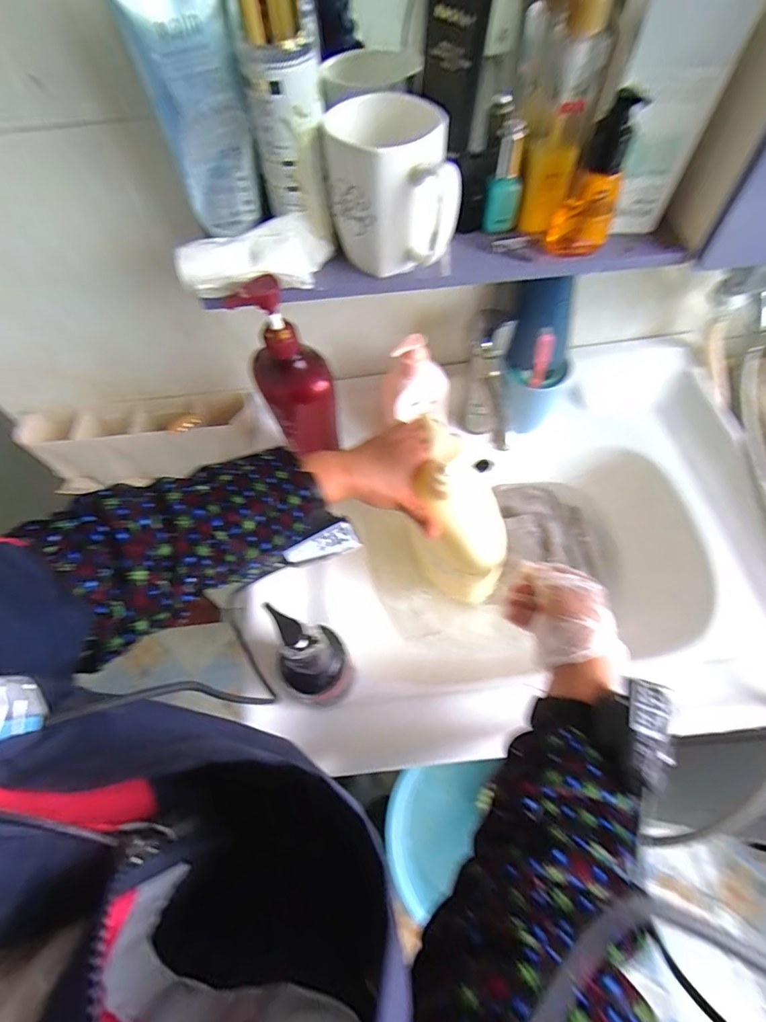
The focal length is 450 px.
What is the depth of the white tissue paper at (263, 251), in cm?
39.1
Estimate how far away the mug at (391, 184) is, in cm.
37.1
